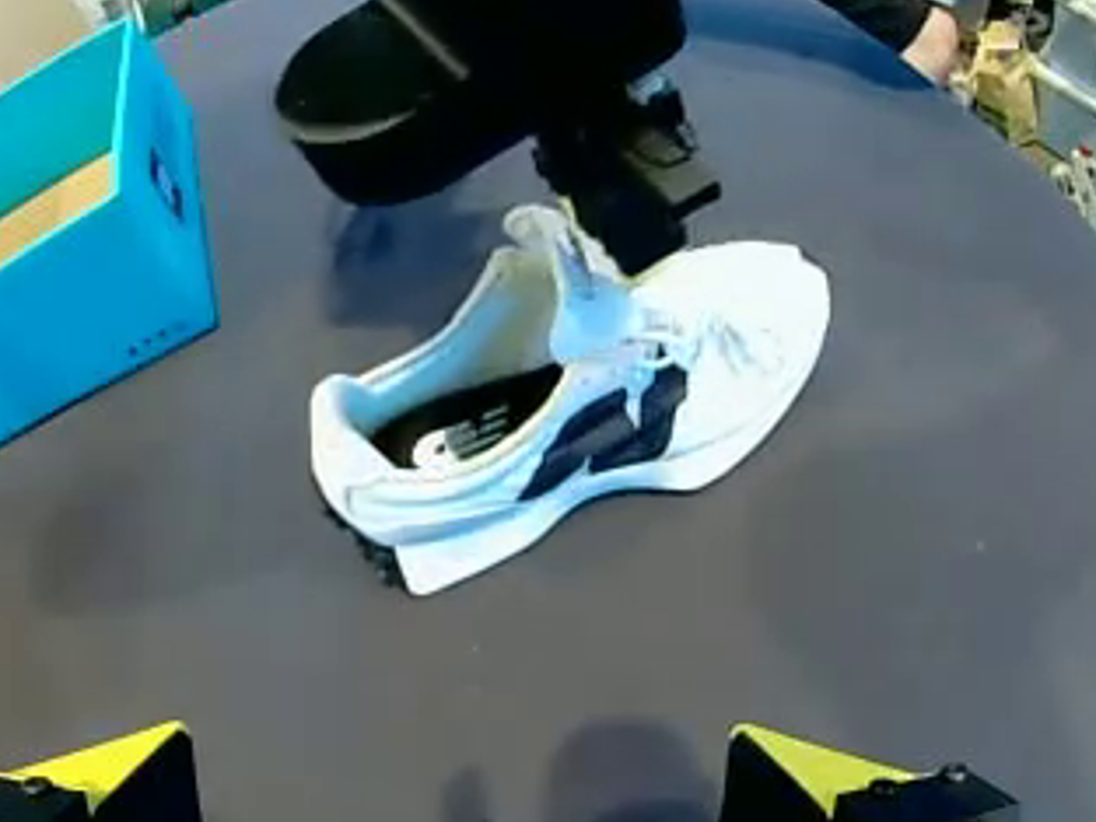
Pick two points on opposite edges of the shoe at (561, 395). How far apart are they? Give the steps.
Physical size ~ 24.1 cm
Edge pixels: (380, 560), (728, 245)
Size in pixels = sqrt((728 - 380)**2 + (560 - 245)**2) = 469 px
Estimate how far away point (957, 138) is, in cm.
46.1
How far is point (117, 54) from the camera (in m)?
0.621
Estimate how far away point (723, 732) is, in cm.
31.4
